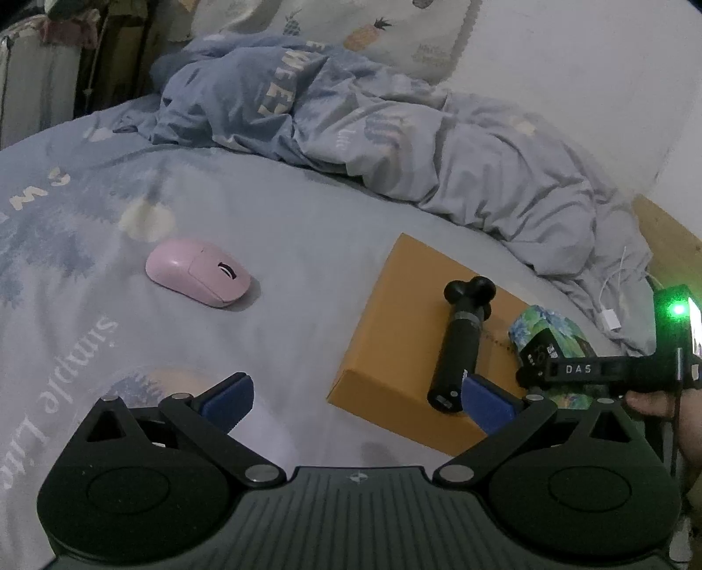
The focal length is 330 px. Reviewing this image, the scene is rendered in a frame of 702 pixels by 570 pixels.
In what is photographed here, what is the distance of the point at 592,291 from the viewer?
2.166ft

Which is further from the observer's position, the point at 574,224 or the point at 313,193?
the point at 574,224

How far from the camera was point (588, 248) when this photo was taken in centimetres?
64.9

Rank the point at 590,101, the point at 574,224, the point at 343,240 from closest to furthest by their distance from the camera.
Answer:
1. the point at 343,240
2. the point at 574,224
3. the point at 590,101

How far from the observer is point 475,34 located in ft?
2.569

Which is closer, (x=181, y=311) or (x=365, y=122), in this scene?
(x=181, y=311)

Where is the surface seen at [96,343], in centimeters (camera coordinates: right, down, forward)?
(-20.6, 3.3, 19.1)

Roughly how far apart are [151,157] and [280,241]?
0.311 m

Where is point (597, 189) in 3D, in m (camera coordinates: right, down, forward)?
(0.713, -0.337, 0.762)

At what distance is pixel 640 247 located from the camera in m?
0.717

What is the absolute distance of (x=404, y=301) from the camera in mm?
301

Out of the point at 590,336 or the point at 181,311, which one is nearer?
the point at 181,311

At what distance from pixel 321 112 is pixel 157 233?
0.448m

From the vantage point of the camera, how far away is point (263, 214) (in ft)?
1.365

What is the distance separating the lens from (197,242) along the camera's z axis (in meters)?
0.288

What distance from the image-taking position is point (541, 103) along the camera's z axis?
2.877 ft

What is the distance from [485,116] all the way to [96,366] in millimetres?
1016

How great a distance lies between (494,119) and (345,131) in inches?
19.98

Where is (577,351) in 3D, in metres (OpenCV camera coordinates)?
(0.204, 0.048, 0.259)

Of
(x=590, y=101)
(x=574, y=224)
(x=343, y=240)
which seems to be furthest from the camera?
(x=590, y=101)

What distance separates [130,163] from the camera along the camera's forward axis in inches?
15.49

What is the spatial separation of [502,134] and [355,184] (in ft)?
1.429

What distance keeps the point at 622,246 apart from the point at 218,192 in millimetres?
1009
